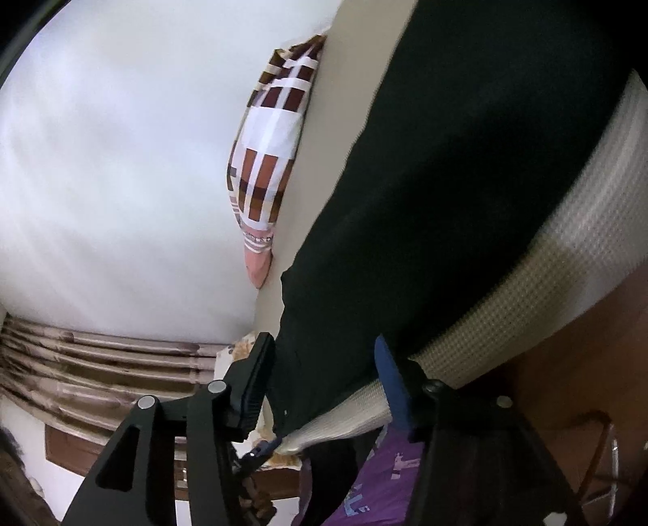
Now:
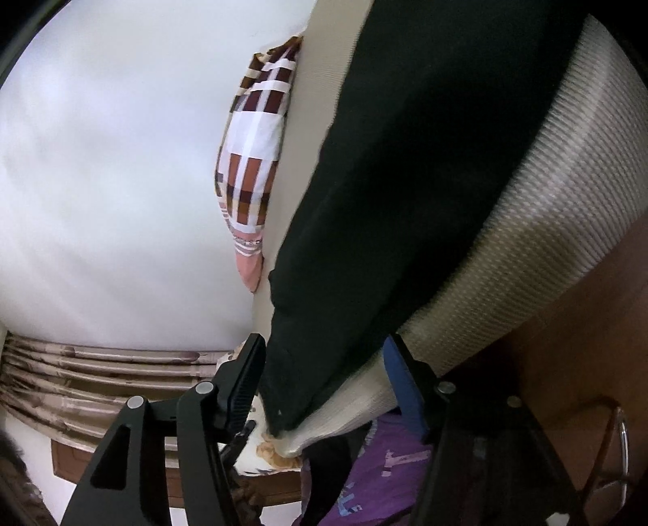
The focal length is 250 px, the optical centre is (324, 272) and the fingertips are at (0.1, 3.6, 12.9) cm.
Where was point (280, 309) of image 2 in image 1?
[290, 310]
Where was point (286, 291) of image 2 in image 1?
[300, 293]
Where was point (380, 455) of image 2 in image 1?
[389, 458]
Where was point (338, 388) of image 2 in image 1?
[352, 394]
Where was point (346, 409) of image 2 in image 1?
[358, 414]
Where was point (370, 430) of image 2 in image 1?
[380, 434]
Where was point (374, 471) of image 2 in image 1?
[383, 473]
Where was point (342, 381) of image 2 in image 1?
[357, 387]
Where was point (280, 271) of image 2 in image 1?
[295, 274]
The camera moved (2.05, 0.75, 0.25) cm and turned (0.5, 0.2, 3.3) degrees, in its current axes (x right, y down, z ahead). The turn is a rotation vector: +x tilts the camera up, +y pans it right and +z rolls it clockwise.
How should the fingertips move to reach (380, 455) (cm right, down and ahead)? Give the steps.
Match in image 1: (389, 458)
Lens distortion: too large to triangulate
Estimated depth: about 17.8 cm
Right of the camera: about 5.1 cm
Down from the camera: about 16.7 cm
Offset = (right, down, depth) - fingertips = (5.1, 16.7, 17.8) - (0.1, 3.6, 12.9) = (5.0, 13.1, 4.9) cm
Would the fingertips close on that exact spot? no
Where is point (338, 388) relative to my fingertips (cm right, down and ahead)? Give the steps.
Match in image 1: (352, 394)
Lens distortion: too large to triangulate
Estimated depth: about 21.0 cm
Right of the camera: about 1.3 cm
Down from the camera: about 10.6 cm
Offset = (right, down, depth) - fingertips = (1.3, 10.6, 21.0) - (0.1, 3.6, 12.9) = (1.2, 7.0, 8.1) cm
Would the fingertips close on that exact spot? no
